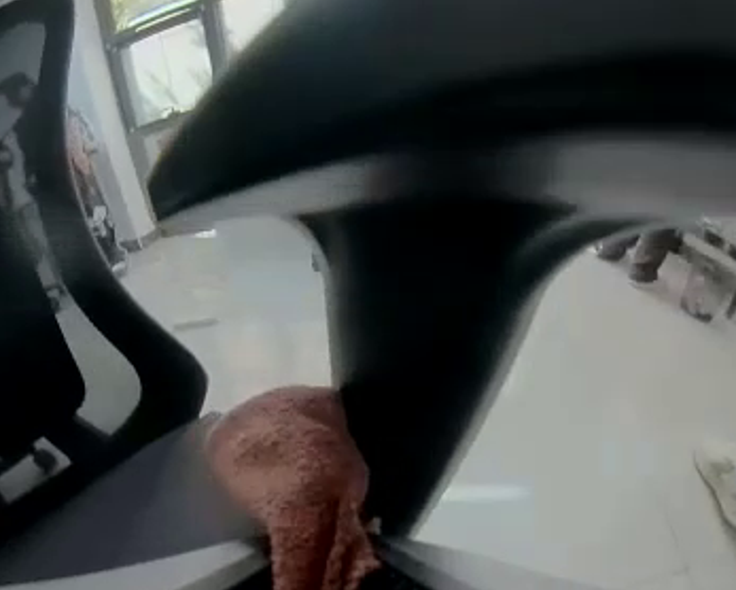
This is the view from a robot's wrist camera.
**Question:** From where this photo was taken, how far away is the rust-red terry cloth at (300, 531)?
**Answer:** 72 mm

**Question:** Estimate the distance between the camera and point (111, 484).
**Answer:** 187 mm

**Question:** Estimate the camera's range to point (274, 467).
**Answer:** 87 mm

